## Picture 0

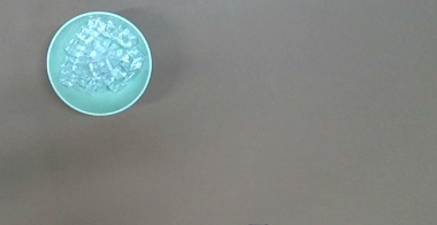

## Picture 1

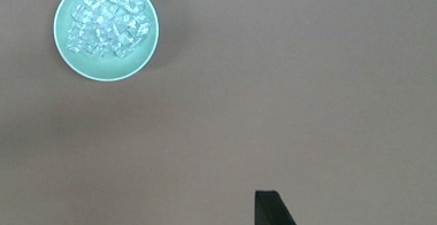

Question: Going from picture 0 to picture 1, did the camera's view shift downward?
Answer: Yes.

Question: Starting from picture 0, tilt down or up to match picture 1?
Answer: Down.

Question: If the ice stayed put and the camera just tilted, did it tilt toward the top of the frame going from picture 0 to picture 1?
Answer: No.

